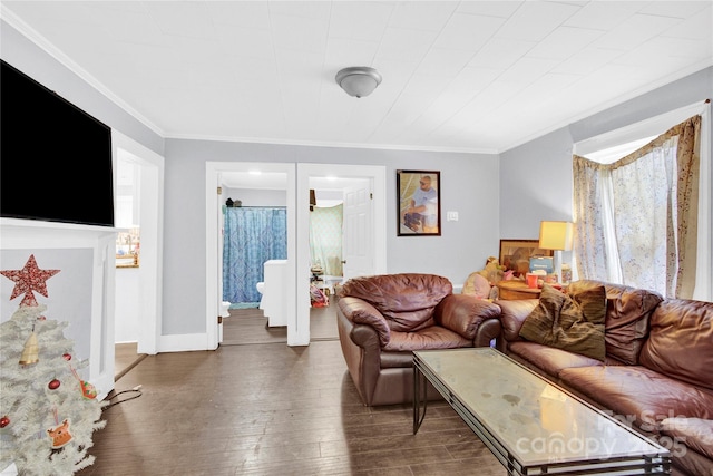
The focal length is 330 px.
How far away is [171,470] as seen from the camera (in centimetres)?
178

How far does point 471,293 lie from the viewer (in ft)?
13.2

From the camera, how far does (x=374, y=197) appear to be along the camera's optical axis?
418cm

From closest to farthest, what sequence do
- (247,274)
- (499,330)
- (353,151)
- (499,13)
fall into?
(499,13) < (499,330) < (353,151) < (247,274)

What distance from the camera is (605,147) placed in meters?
2.93

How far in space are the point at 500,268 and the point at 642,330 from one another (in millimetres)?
1925

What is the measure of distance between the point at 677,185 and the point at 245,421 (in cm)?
351

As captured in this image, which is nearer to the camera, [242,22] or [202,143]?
[242,22]

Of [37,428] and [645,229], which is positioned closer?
[37,428]

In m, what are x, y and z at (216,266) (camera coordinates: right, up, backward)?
(-1.63, -0.34, -3.80)

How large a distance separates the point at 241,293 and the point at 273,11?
5395 mm

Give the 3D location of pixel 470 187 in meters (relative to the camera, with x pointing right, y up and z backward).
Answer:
(1.54, 0.68, -4.40)

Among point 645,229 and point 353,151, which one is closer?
point 645,229

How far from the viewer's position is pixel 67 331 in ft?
7.23

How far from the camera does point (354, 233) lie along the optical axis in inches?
191

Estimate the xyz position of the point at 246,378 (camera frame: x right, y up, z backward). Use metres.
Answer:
(-1.00, -1.28, -2.96)

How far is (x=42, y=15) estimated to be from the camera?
1.74m

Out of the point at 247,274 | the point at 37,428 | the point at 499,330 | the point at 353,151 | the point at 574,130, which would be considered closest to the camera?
the point at 37,428

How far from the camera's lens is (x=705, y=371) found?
1785 mm

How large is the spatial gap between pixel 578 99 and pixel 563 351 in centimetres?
213

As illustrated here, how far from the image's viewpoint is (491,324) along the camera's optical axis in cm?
253

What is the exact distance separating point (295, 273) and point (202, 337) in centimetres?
127

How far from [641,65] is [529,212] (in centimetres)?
180
